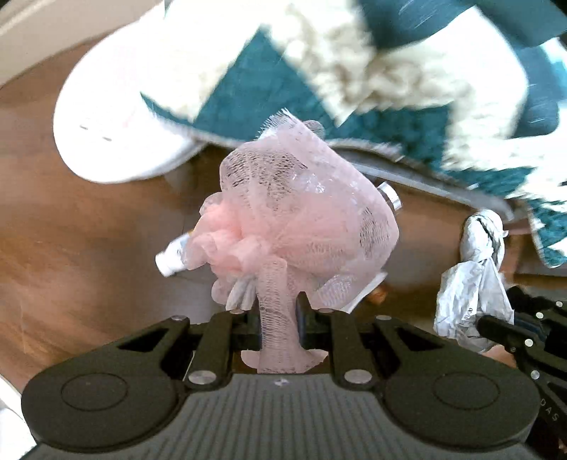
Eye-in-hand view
the wood floor at (x=71, y=230) depth value: 15.6 inches
the spot at (x=78, y=331) depth value: 15.1 inches
the spot at (x=127, y=55) behind the spot at (x=264, y=448) (depth): 8.9 inches
estimated depth of the spot at (x=127, y=300): 16.1 inches
the spot at (x=404, y=42) observed depth: 4.3 inches
the spot at (x=420, y=272) camera distance: 19.5 inches
the spot at (x=270, y=201) camera depth: 5.5 inches
estimated 3D distance, the wood floor at (x=71, y=230) to the spot at (x=264, y=448): 21.3 inches
